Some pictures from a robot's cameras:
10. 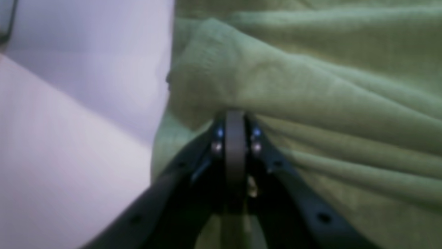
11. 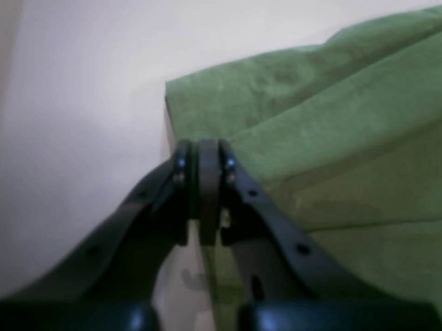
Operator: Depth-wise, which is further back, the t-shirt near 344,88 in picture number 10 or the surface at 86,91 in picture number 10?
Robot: surface at 86,91 in picture number 10
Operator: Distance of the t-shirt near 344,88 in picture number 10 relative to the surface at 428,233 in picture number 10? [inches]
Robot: 2.8
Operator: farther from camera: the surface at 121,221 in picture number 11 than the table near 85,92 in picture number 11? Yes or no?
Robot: no
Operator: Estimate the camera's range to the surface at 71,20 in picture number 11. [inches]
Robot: 7.2
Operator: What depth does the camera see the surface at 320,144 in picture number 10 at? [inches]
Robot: 4.3
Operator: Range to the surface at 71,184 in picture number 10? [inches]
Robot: 5.6
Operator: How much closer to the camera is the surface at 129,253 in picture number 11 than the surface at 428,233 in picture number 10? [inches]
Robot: 1.2
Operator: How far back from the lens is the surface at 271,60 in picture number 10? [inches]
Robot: 4.7
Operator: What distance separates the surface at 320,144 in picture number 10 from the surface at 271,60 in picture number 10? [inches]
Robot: 1.8
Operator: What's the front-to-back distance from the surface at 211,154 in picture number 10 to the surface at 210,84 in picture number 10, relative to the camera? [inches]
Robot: 1.1
